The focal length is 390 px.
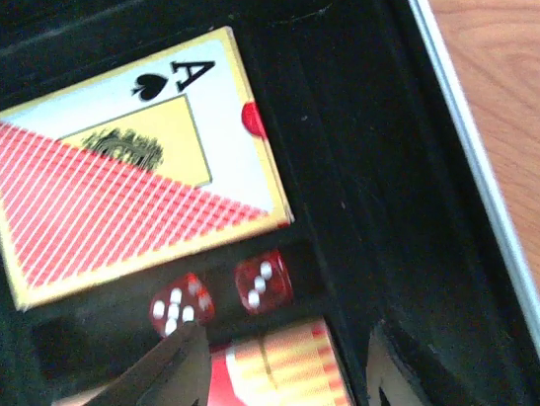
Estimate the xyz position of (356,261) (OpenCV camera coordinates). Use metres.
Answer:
(0.029, 0.020, 0.130)

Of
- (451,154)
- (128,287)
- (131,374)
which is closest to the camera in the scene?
(131,374)

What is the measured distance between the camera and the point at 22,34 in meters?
0.12

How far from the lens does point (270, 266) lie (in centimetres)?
12.3

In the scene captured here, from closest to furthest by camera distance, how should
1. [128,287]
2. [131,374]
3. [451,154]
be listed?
1. [131,374]
2. [451,154]
3. [128,287]

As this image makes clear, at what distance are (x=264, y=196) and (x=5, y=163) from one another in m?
0.08

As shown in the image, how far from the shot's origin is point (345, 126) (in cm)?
13.4

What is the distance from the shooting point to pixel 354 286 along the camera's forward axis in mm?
128

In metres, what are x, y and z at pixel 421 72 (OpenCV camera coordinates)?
(0.044, -0.038, 0.111)

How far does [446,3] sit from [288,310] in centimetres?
12.4

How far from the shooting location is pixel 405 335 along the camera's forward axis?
3.11 inches

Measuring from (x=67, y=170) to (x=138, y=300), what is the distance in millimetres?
49

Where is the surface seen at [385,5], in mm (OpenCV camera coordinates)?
(35, -59, 114)

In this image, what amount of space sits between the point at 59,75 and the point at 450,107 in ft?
0.40

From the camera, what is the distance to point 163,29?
0.12m

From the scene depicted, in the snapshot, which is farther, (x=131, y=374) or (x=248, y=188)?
(x=248, y=188)

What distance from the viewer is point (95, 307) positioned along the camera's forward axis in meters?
0.14

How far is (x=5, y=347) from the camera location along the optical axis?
144mm

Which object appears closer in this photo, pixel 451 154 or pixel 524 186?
pixel 451 154

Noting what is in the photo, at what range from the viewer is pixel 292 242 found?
0.402 feet

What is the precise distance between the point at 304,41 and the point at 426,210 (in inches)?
2.85

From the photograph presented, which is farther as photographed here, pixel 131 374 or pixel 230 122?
pixel 230 122

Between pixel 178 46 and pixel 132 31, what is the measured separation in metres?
0.01
